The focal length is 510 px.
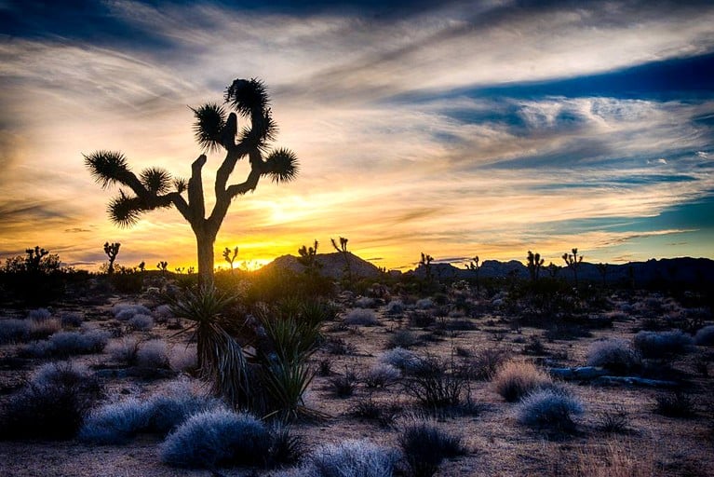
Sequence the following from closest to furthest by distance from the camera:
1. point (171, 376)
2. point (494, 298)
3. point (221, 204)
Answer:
1. point (171, 376)
2. point (221, 204)
3. point (494, 298)

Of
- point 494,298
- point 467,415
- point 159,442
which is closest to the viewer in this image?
point 159,442

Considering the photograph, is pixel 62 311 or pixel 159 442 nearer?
pixel 159 442

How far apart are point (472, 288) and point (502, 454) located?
148ft

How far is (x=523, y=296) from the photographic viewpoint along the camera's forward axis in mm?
29578

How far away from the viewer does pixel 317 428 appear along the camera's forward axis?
729 centimetres

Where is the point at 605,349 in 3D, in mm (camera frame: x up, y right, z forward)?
(-2513, 5615, 11555)

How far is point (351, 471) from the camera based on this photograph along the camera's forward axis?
4.45m

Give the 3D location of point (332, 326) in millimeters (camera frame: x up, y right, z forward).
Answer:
(-3601, -991, 20938)

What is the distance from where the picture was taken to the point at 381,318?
24.8 meters

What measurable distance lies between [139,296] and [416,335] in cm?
2448

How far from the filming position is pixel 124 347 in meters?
12.5

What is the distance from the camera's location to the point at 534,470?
5.51m

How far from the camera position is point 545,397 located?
7.41m

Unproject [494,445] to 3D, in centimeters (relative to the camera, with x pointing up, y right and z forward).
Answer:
(-261, 174, 646)

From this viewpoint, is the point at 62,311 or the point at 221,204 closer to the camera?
the point at 221,204

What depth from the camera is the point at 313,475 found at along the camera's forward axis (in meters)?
4.70

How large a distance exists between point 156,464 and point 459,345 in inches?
454

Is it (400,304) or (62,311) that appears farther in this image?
(400,304)

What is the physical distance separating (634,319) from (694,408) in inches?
708

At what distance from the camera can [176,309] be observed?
24.1 ft

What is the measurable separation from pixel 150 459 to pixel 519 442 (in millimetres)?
4529

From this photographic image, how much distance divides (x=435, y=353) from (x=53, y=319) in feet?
45.5
